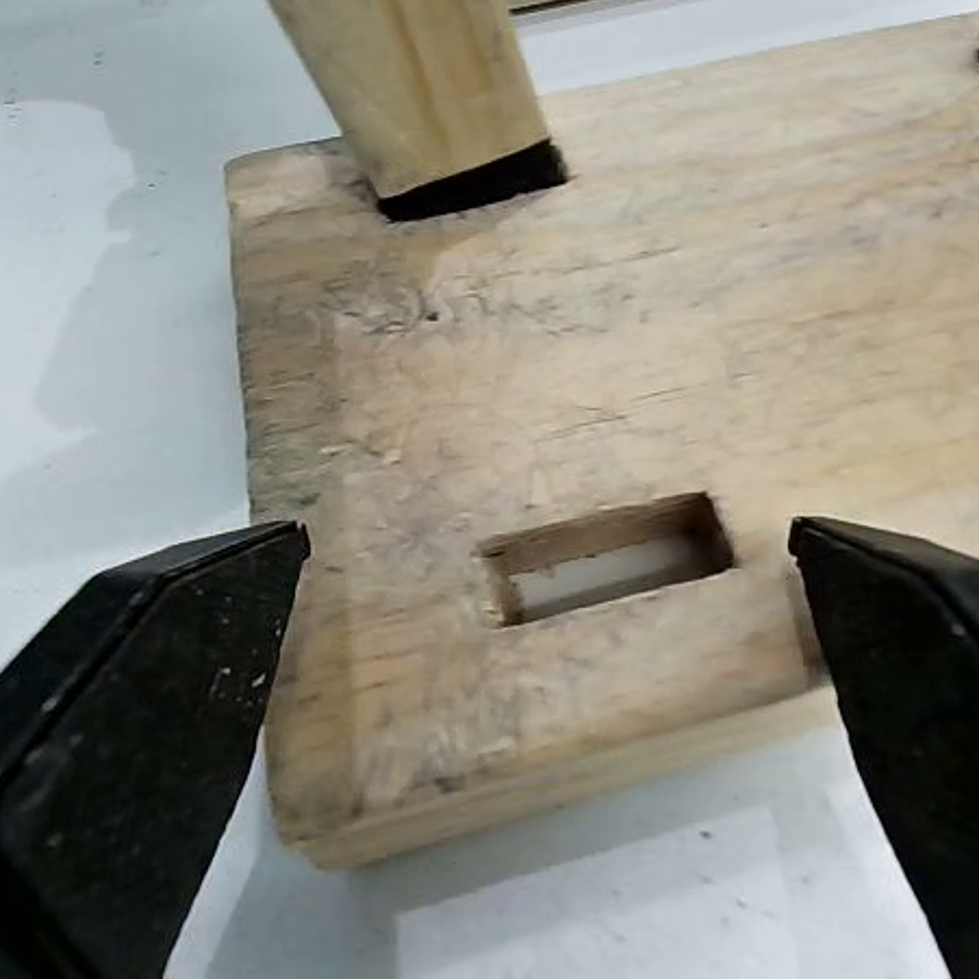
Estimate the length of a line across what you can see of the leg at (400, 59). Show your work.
Physical span ≈ 3.9 cm
Endpoints: (321, 90), (507, 18)
Span in pixels = √((507 − 321)² + (90 − 18)²) = 199 px
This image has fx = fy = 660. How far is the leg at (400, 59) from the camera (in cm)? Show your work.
Distance = focal length × physical span ÷ span in pixels = 660 × 3.9 ÷ 199 = 12.9 cm
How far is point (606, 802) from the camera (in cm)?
10.7
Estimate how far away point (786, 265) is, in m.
0.127
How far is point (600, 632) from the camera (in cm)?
9.2
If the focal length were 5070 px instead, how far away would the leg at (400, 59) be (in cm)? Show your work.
Distance = focal length × physical span ÷ span in pixels = 5070 × 3.9 ÷ 199 = 99.4 cm
